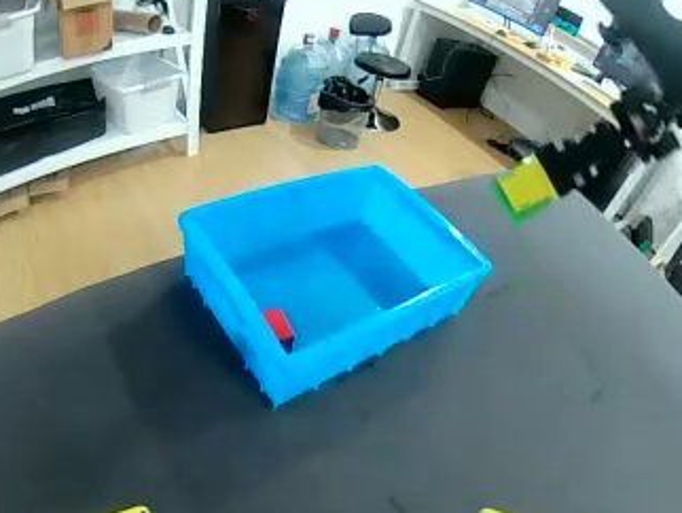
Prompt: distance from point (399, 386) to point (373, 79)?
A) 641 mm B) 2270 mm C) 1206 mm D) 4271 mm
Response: B)

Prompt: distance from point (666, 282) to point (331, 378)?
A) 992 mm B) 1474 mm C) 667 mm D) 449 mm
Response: C)

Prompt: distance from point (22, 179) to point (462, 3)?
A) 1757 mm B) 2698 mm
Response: B)

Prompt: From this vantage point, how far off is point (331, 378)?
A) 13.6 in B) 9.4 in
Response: A)

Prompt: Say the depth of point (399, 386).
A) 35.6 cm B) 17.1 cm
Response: A)

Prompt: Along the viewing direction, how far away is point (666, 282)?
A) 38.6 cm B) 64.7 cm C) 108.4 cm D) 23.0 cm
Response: B)

